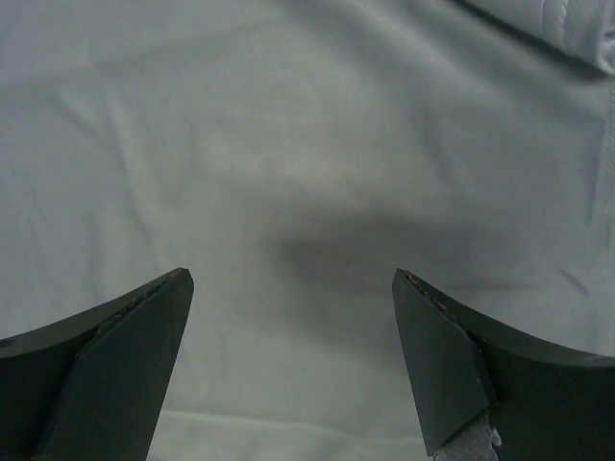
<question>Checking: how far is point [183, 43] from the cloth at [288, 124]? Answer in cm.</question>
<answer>6.5 cm</answer>
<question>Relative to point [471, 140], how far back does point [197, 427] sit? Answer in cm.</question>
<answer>12.9 cm</answer>
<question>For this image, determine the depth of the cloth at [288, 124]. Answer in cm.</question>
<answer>18.4 cm</answer>
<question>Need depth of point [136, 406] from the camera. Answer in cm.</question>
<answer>10.3 cm</answer>
